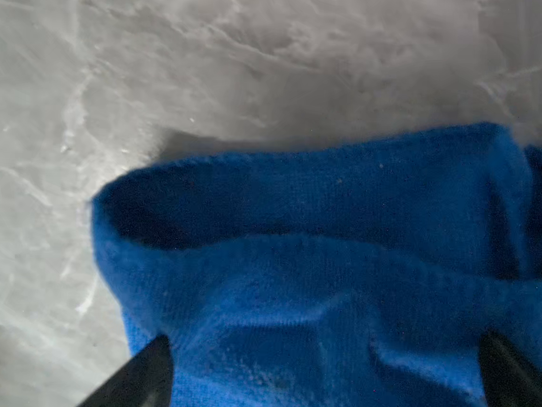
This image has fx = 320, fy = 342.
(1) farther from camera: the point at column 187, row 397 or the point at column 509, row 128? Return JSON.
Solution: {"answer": "point at column 187, row 397"}
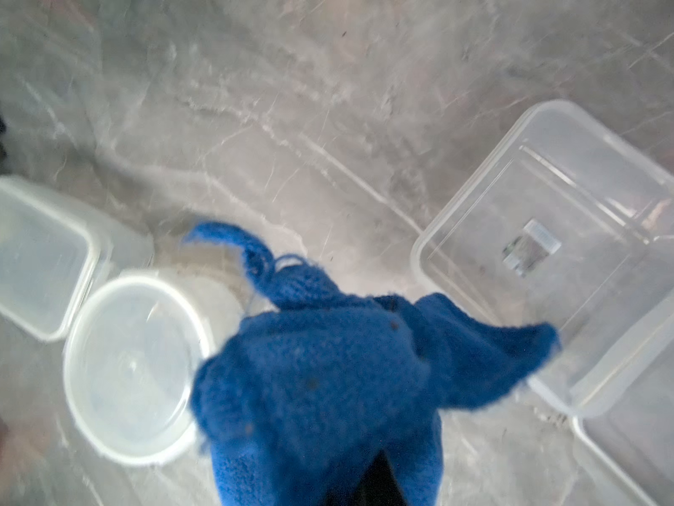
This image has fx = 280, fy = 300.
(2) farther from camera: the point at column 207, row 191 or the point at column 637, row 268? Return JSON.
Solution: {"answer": "point at column 207, row 191"}
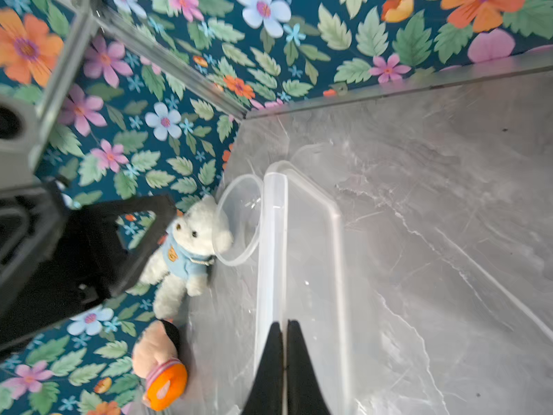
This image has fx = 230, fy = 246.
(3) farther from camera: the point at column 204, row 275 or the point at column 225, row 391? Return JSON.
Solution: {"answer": "point at column 204, row 275"}
